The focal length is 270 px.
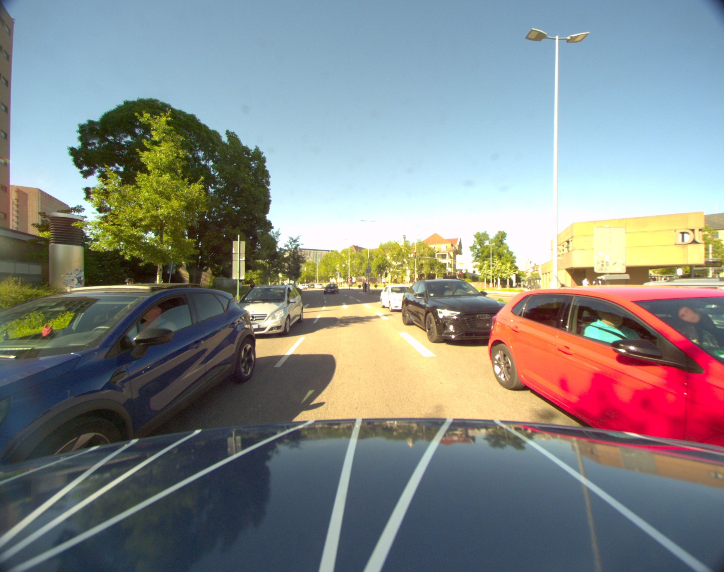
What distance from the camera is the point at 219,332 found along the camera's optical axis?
3740mm

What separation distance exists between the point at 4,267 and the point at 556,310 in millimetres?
28628

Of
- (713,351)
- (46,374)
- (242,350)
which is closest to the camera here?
(46,374)

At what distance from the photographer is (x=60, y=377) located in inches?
73.4

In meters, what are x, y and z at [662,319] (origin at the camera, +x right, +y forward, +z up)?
(2.41, 2.19, -0.27)

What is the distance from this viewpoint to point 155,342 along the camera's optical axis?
118 inches

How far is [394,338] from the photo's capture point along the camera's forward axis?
8044 mm

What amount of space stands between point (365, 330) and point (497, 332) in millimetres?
5986

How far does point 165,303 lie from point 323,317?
10.5m

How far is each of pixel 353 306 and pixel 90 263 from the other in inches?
612

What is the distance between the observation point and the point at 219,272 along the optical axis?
38739 mm

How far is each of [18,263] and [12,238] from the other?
168cm

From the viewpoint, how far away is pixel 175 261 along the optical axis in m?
7.50

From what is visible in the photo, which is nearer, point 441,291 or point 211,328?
point 211,328

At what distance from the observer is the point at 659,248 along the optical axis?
25362mm

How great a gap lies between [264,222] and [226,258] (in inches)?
235

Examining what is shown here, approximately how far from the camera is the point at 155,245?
7.59m

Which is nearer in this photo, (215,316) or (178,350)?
(178,350)

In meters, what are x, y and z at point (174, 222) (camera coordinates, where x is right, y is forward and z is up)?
(-4.94, 6.97, 1.67)

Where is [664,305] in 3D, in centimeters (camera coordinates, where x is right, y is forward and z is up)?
(301, 271, -19)

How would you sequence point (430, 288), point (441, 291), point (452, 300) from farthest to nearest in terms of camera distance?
point (441, 291), point (430, 288), point (452, 300)

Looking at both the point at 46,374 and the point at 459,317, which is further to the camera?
the point at 459,317

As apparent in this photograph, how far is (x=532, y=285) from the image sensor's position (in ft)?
203
